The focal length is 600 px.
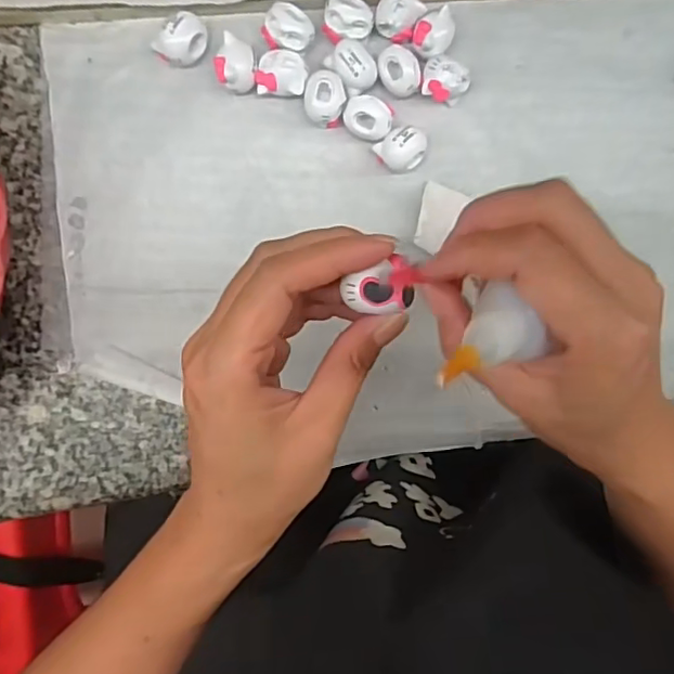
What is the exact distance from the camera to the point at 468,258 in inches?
7.15

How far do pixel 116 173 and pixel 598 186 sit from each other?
0.26 metres

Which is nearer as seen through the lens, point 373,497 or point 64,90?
point 373,497

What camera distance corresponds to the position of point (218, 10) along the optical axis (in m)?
0.32

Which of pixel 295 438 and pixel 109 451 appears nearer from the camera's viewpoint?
pixel 295 438

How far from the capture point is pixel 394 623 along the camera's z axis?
0.670ft

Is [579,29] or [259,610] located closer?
[259,610]

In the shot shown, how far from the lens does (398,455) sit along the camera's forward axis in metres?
0.34

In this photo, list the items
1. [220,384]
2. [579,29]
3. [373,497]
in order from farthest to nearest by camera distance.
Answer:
1. [579,29]
2. [373,497]
3. [220,384]

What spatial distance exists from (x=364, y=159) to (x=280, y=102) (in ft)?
0.17

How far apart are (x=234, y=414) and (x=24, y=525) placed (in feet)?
1.66

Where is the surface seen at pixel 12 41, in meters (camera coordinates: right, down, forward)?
(-0.161, -0.149, 0.330)

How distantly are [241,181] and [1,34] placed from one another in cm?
13.7

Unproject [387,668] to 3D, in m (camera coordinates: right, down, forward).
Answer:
(0.017, 0.106, 0.190)

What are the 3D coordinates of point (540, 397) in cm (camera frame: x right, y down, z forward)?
(6.8, 2.0, 19.3)

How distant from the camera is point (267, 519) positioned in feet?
0.70

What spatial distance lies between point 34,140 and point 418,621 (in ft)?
0.98

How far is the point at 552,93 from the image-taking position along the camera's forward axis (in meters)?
0.33

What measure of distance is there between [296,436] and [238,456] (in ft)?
0.06

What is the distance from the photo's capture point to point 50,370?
1.100 feet

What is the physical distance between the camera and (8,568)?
0.59 m

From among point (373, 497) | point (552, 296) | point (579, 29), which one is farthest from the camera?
point (579, 29)

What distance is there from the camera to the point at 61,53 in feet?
1.08
